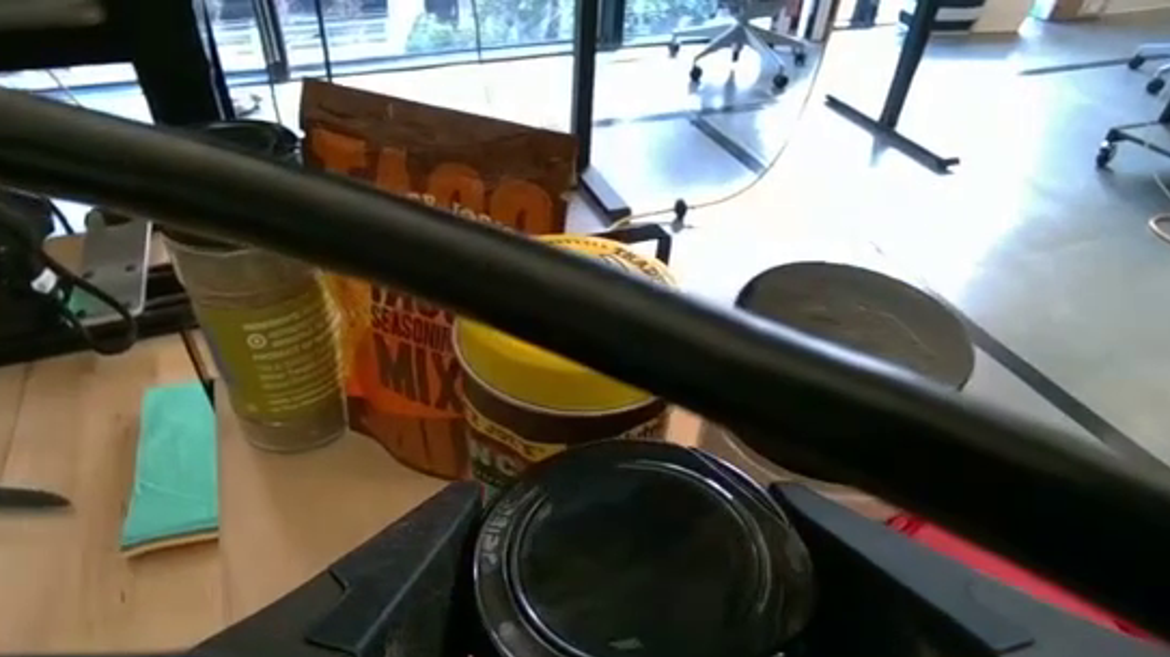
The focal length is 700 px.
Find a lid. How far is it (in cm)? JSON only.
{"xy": [505, 614], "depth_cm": 8.7}
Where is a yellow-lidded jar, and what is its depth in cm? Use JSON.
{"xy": [554, 378], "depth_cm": 13.1}
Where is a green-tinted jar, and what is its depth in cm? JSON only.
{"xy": [270, 334], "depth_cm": 21.4}
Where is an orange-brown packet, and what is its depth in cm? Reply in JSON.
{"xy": [412, 360], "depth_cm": 21.1}
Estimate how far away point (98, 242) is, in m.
0.58
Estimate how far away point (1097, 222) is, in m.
2.37
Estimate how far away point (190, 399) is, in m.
0.45
